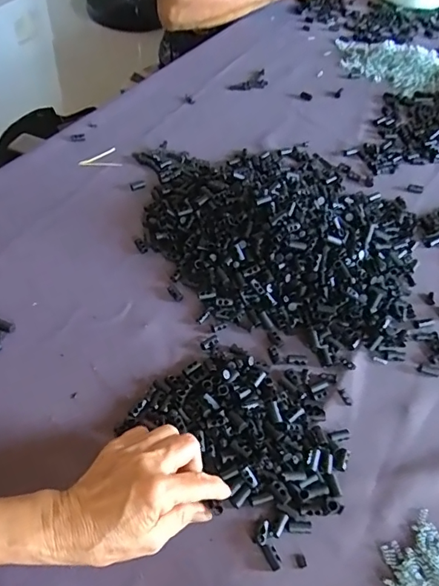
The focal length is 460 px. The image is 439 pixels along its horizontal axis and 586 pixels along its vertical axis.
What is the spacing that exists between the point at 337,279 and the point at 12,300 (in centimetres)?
34.1

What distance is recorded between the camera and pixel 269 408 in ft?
1.303

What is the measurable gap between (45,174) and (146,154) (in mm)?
141

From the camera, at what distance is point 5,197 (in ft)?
1.810

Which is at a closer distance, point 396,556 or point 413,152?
point 396,556

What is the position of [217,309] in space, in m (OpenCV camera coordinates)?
(-0.004, 0.018, 0.474)

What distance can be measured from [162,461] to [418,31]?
1.012 metres

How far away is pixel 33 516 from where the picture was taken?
0.284 m

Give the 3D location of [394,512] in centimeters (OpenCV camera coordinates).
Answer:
(13.9, 17.7, 37.3)

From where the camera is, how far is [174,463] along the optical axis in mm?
326

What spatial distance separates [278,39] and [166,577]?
0.916 m

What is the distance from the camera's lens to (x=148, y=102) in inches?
28.71

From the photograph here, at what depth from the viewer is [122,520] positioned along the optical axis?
289 mm

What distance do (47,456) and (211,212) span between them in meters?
0.309

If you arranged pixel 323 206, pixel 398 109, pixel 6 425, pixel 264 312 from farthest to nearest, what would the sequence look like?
pixel 398 109
pixel 323 206
pixel 264 312
pixel 6 425

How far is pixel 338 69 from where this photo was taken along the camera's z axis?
2.787 feet

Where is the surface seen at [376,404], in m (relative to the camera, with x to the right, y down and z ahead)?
(0.143, 0.104, 0.433)

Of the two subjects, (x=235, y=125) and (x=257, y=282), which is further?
(x=235, y=125)

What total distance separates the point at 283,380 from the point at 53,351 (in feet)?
0.735

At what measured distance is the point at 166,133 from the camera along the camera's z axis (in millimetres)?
682

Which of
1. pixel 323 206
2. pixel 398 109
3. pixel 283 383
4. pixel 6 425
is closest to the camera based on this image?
pixel 6 425

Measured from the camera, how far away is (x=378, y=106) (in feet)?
2.557

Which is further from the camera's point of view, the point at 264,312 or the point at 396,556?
the point at 264,312
